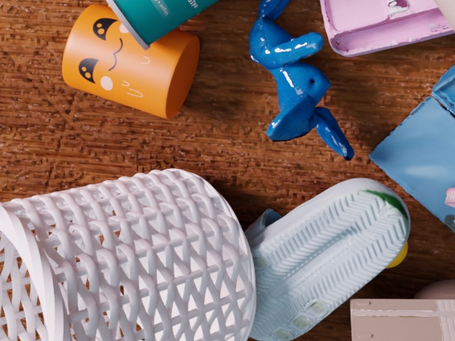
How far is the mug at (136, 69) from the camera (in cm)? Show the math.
Edges: (67, 40), (193, 80)
Actual size ≈ 11.7 cm
Size in the image = √((193 - 67)² + (80 - 40)²) = 132 px
Focal length ≈ 740 px
Distance = focal length × actual size / size in the image = 740 × 11.7 / 132 = 65.6 cm
